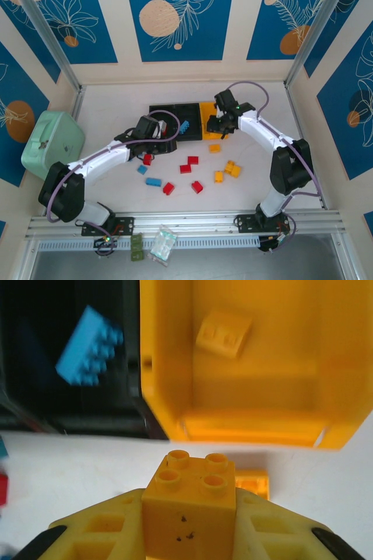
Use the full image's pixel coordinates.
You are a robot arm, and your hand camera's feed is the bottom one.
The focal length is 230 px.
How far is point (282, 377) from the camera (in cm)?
18.2
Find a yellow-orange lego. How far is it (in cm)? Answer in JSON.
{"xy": [192, 481], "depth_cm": 8.5}
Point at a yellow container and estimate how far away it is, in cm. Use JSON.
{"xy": [169, 367], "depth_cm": 15.0}
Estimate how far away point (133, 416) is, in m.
0.179
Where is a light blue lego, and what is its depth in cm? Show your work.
Pixel: (87, 347)
Edges: (69, 383), (107, 319)
Size in the image = sqrt((107 - 69)^2 + (383 - 319)^2) = 74 px
Physical size ≈ 6.6 cm
Depth = focal length * physical size / size in the image = 230 * 6.6 / 74 = 20.5 cm
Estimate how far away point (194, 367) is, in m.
0.199
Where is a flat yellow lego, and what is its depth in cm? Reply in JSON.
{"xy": [224, 333], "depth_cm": 16.7}
